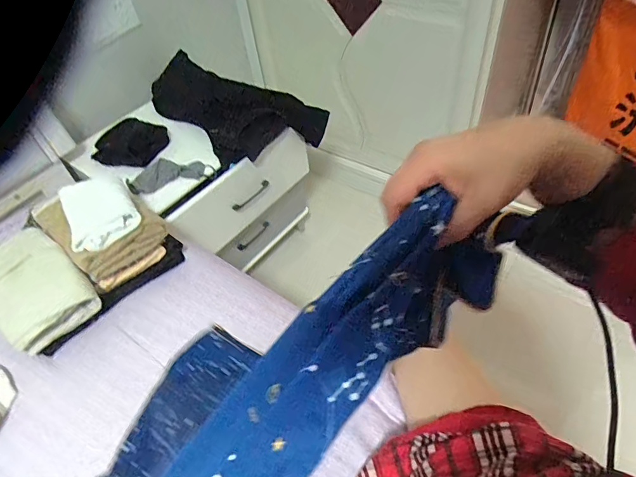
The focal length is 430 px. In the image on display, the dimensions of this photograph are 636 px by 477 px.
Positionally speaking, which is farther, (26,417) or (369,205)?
(369,205)

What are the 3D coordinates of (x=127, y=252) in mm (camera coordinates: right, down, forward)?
(-350, 25, 790)

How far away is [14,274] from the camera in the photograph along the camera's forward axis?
74.4cm

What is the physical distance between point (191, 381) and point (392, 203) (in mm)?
455

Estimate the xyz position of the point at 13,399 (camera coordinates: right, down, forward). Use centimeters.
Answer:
(-48.2, 25.5, 68.1)

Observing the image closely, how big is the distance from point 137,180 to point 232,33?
731mm

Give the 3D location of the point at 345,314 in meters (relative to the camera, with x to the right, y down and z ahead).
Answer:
(0.016, 0.045, 0.253)

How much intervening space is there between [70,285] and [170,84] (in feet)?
2.316

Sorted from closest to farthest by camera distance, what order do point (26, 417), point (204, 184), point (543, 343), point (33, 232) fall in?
point (26, 417), point (33, 232), point (204, 184), point (543, 343)

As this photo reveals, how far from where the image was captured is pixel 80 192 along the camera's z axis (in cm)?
83.1

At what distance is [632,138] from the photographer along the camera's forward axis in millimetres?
1082

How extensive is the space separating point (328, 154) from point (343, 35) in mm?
411

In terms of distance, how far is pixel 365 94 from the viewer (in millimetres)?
1574

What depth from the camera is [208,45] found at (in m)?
1.497

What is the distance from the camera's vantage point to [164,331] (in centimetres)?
74.9

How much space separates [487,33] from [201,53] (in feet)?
3.138

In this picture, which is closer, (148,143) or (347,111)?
(148,143)

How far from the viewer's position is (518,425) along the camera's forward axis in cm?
49.7

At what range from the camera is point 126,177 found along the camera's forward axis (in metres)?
1.001

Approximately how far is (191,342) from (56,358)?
235mm

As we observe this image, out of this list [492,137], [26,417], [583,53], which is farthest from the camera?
[583,53]

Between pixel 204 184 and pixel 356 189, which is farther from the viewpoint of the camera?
pixel 356 189

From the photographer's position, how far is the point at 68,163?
1.062m
